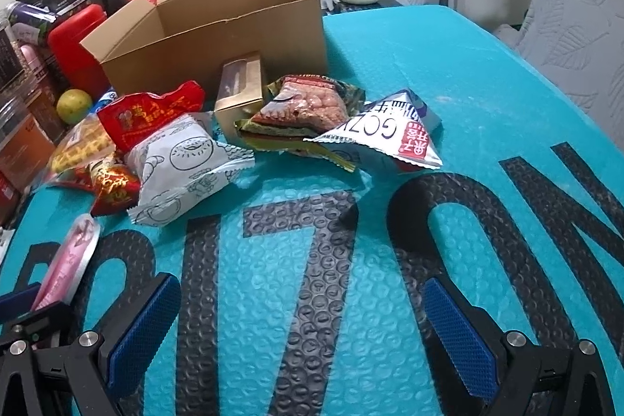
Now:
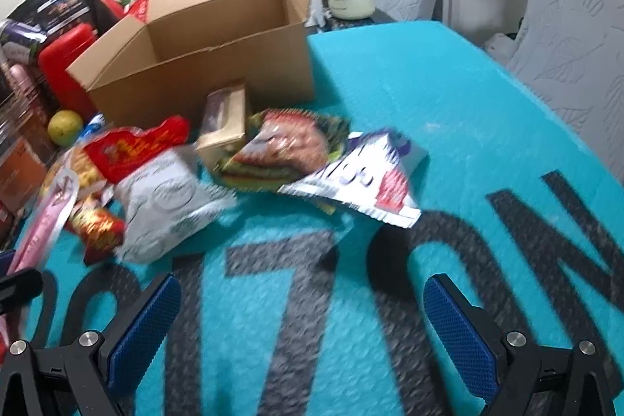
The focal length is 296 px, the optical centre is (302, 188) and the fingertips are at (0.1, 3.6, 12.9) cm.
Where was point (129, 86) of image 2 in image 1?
[142, 60]
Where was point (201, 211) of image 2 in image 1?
[220, 170]
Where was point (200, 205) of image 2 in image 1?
[218, 164]
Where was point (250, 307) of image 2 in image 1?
[270, 265]
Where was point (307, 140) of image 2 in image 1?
[326, 100]
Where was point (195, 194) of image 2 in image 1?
[214, 152]
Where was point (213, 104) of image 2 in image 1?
[229, 74]
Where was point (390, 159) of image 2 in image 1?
[410, 115]
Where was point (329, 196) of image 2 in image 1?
[351, 150]
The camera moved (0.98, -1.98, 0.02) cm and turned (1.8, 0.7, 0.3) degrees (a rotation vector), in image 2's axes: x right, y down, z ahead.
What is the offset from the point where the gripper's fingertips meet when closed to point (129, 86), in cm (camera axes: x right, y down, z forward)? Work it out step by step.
In image 1: (142, 60)
Lens distortion: too large to triangulate
Estimated depth ≈ 24.2 cm
Right of the camera ≈ -17.0 cm
Down from the camera ≈ -10.0 cm
From the fingertips = (right, down, depth) - fingertips = (-17.0, -10.0, 24.2) - (0.1, 3.6, 12.9) = (-17.1, -13.6, 11.3) cm
Between the fingers? no
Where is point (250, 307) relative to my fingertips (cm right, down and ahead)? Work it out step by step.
In image 1: (270, 265)
Lens distortion: too large to triangulate
Estimated depth ≈ 15.7 cm
Right of the camera ≈ -2.9 cm
Down from the camera ≈ 6.7 cm
From the fingertips = (right, down, depth) - fingertips = (-2.9, 6.7, 15.7) - (0.1, 3.6, 12.9) = (-3.0, 3.1, 2.8) cm
Between the fingers? no
